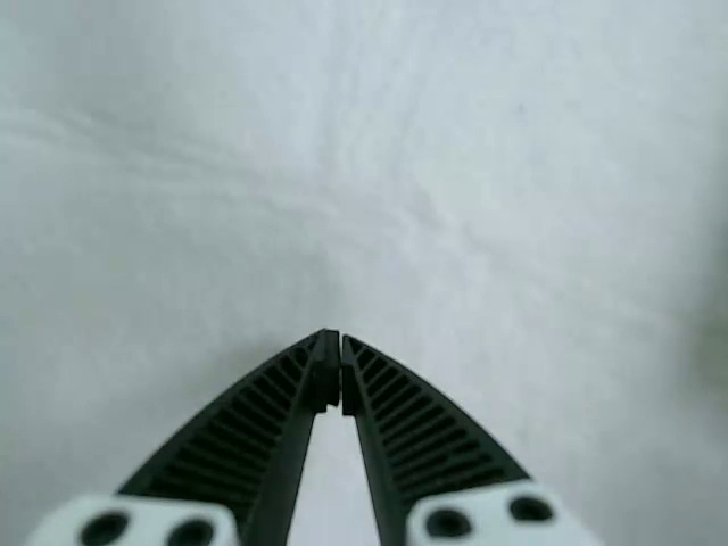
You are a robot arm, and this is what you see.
Relative to the camera, the spot at pixel (127,300) sits at a depth of 0.14 m.
The spot at pixel (220,448) has a depth from the camera of 0.09 m.
The distance between the lens and the spot at pixel (188,435) is 0.09 m.
In this image, the depth of the spot at pixel (79,174) is roughly 0.14 m.
The range from the camera to the spot at pixel (590,112) is 0.14 m.
The spot at pixel (536,316) is at a depth of 0.14 m.
